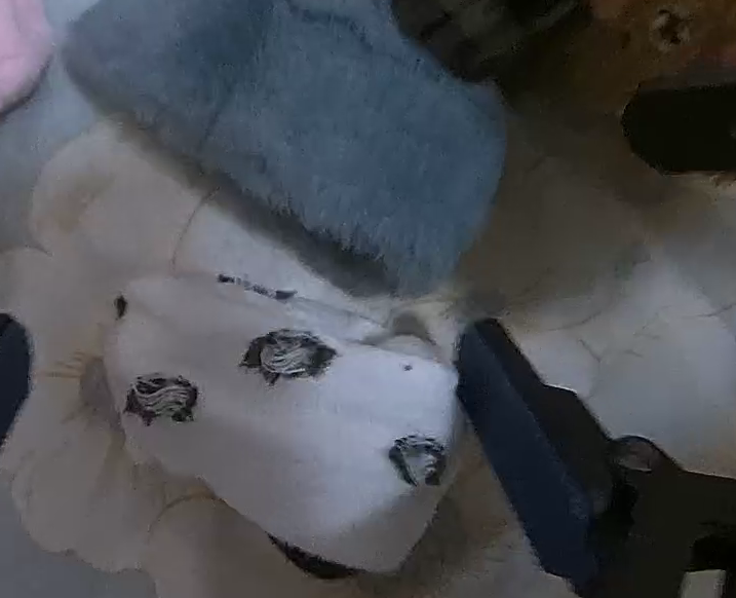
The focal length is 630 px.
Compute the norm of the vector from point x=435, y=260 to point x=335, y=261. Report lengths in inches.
They're about 1.0 inches apart.
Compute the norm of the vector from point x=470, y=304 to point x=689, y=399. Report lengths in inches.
They're about 2.7 inches apart.
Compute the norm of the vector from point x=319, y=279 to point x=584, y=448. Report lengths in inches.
They're about 3.4 inches apart.
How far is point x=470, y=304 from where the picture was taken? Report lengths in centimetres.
The depth is 15.9 centimetres.
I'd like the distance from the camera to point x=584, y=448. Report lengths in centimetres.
Close to 8.9 centimetres.
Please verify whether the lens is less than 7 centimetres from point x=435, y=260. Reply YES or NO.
NO.
